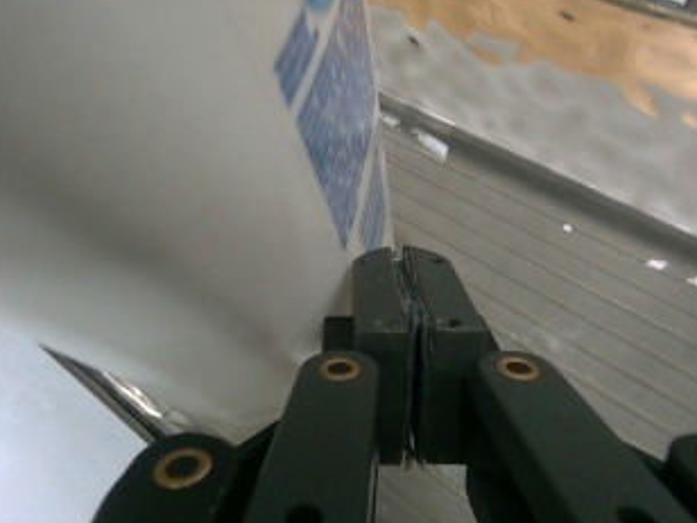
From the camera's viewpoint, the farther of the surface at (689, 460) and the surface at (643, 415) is the surface at (643, 415).
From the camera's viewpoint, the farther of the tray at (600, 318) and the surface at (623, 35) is the tray at (600, 318).
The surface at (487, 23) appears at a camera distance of 15.8 centimeters.
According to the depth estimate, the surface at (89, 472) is 16.4 centimeters from the camera.
